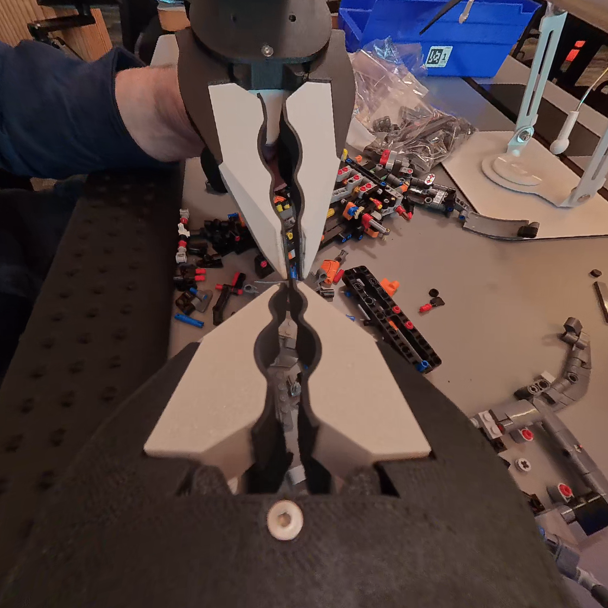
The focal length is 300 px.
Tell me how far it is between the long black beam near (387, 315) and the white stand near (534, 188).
My estimate is 11 in.
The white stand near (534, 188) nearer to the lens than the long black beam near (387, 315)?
No.
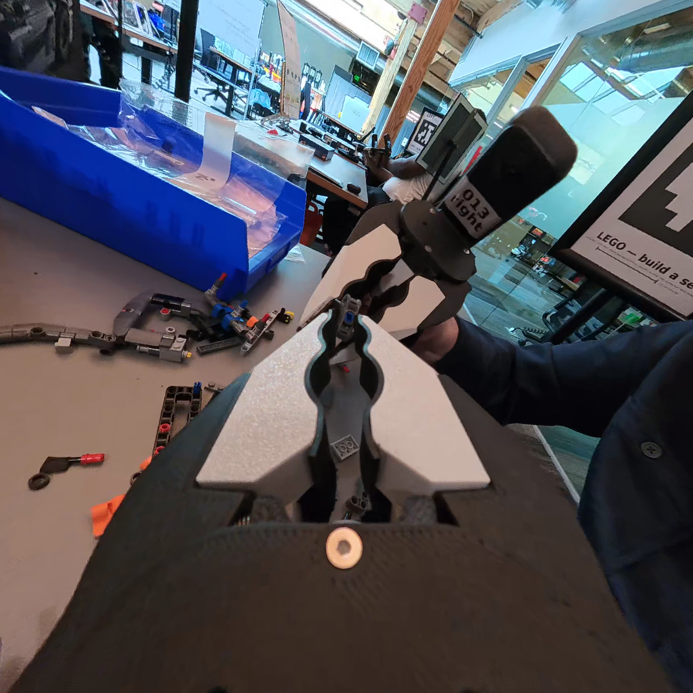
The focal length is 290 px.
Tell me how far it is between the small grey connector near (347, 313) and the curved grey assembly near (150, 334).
My estimate is 7 in.
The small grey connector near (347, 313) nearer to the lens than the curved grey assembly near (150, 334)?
Yes.
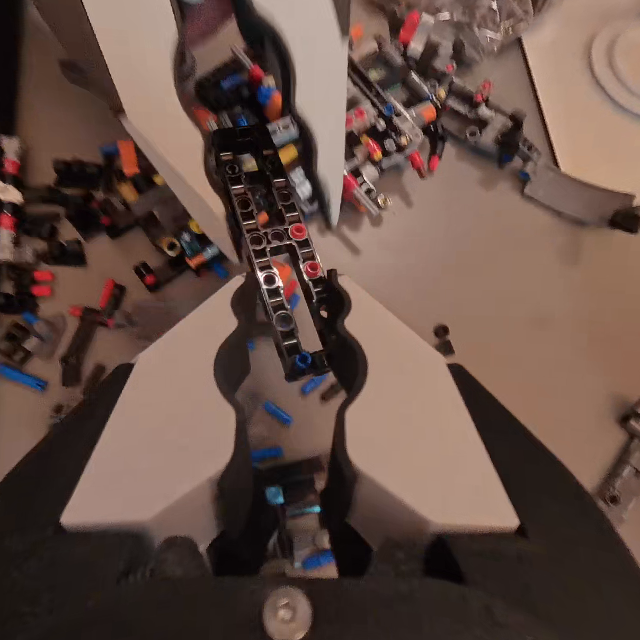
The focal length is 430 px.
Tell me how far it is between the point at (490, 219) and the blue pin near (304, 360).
My estimate is 7 in.
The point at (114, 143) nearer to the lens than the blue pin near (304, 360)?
No.
